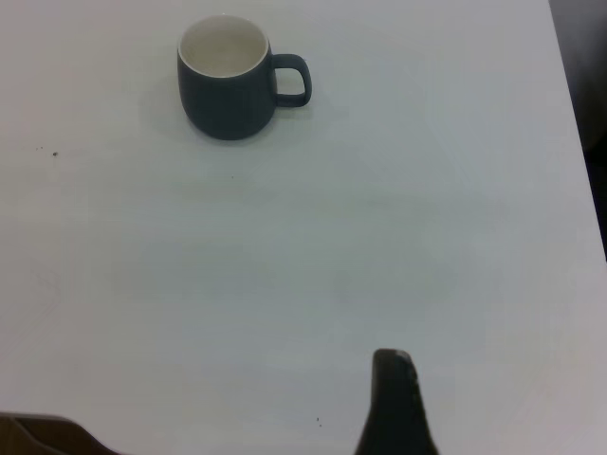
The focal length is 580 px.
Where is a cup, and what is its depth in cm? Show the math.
Location: (226, 65)
Opposite edges: (205, 18), (266, 123)
Span in pixels = √((266 − 205)² + (123 − 18)²) = 121 px
True span ≈ 10.7 cm
Distance = focal length × true span / span in pixels = 580 × 10.7 / 121 = 51.3 cm
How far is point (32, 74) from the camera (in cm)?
59.3
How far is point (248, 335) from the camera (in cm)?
47.1
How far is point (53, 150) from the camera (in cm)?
55.1
